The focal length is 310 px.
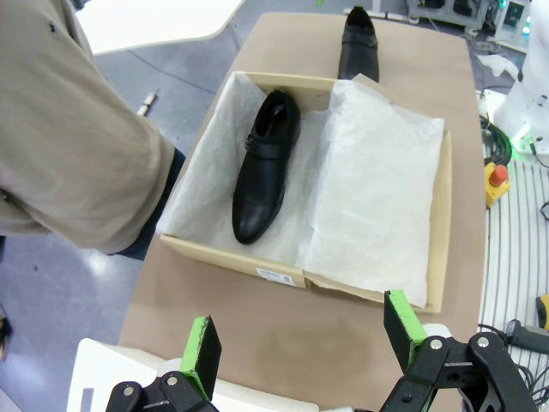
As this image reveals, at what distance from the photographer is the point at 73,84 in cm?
44.4

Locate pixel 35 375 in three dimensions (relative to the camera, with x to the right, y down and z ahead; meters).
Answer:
(-1.638, 1.125, 1.456)

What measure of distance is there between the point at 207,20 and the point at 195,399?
3.345 feet

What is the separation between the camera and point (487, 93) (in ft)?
2.370

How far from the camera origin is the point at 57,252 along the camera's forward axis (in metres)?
1.755

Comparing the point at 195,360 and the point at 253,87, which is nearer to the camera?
the point at 195,360

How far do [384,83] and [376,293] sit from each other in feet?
1.543

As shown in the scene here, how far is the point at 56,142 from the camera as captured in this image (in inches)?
17.19

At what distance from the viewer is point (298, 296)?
19.08 inches

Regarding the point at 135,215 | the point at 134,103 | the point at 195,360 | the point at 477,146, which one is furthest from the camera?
the point at 134,103

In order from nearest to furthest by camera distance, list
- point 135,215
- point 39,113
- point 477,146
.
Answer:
point 39,113 < point 477,146 < point 135,215

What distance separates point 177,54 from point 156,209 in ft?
6.331

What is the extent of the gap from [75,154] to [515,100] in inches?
38.64

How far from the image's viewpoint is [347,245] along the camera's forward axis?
0.406 meters

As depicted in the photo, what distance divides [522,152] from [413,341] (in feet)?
2.723

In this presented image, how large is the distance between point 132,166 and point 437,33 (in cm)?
84.7

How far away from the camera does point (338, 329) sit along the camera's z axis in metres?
0.455

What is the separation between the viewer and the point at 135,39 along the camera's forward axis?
0.886 m

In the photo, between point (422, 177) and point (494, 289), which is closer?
point (422, 177)

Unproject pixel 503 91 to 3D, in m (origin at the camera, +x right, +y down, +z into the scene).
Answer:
(1.454, -0.759, 1.496)

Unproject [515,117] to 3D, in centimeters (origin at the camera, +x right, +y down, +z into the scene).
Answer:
(60.6, -23.7, 59.5)

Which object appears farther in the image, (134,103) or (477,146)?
(134,103)

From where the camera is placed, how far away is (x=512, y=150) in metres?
0.636
